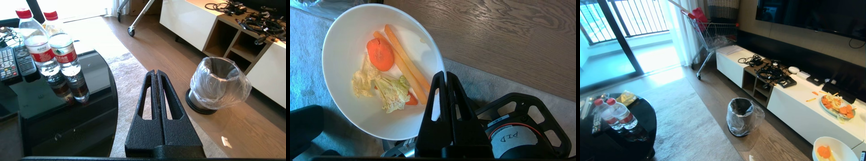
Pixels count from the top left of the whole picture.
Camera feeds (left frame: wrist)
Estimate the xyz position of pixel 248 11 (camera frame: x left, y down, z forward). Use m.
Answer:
(-0.796, -0.549, 1.083)

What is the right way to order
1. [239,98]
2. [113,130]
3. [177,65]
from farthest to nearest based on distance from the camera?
[177,65], [239,98], [113,130]

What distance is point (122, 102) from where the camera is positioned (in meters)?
0.972

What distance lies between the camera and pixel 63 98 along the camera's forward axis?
1.470ft

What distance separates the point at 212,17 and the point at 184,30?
31.4 cm

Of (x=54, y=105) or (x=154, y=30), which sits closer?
(x=54, y=105)

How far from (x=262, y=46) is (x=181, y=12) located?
674 millimetres

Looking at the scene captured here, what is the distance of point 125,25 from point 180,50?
75.4cm

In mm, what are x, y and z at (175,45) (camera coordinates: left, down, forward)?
(-341, -396, 1501)

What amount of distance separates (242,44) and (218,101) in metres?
0.533

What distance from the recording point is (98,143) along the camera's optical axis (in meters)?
0.366

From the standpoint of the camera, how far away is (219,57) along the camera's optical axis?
1161mm

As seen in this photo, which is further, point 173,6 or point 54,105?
point 173,6

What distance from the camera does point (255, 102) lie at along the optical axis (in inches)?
41.09

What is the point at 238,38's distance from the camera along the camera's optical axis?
3.149 feet

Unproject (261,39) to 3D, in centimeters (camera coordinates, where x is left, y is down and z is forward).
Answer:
(-65.6, -24.7, 80.0)

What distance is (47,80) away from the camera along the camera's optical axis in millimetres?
486

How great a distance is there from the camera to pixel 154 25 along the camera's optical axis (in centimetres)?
178.8

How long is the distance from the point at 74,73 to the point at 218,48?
1.187 meters

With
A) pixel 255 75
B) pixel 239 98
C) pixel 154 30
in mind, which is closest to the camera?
pixel 239 98

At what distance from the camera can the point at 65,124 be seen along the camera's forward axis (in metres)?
0.395

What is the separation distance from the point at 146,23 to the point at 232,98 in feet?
4.584

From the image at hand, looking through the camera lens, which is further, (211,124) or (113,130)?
(211,124)
